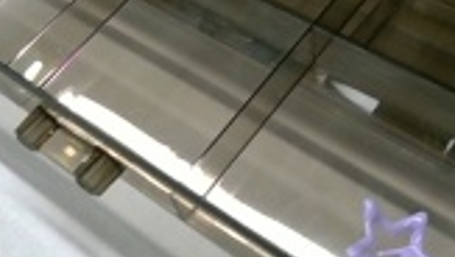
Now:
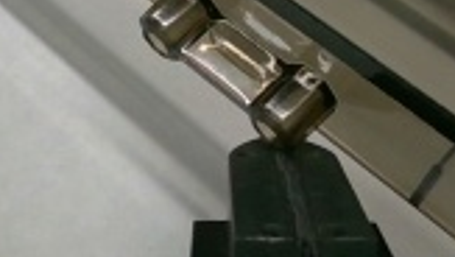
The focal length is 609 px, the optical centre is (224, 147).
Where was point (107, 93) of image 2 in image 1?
[24, 176]
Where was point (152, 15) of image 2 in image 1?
[20, 128]
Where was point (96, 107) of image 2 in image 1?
[16, 186]
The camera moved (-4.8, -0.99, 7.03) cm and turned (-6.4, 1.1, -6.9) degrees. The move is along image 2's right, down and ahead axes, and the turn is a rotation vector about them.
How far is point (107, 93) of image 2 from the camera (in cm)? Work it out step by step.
Match in image 1: (24, 176)
Lens distortion: small
Without the rotation = (24, 176) rotated by (6.4, -1.1, 6.9) degrees = (12, 83)
Disparity in x = 12 - 107 = -95 px
Pixels from centre = 12 - 224 = -212 px
Depth = (focal length × move right - pixels from centre × move ahead) / disparity = (609 × (-4.8) - (-212) × 7.03) / (-95) = (-2923.2 - (-1490.36)) / (-95) = -1432.84 / (-95) = 15.1 cm
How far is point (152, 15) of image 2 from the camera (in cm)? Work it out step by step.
Match in image 1: (20, 128)
Lens distortion: small
Without the rotation = (20, 128) rotated by (6.4, -1.1, 6.9) degrees = (12, 34)
Disparity in x = 12 - 152 = -140 px
Pixels from centre = 12 - 224 = -212 px
Depth = (focal length × move right - pixels from centre × move ahead) / disparity = (609 × (-4.8) - (-212) × 7.03) / (-140) = (-2923.2 - (-1490.36)) / (-140) = -1432.84 / (-140) = 10.2 cm
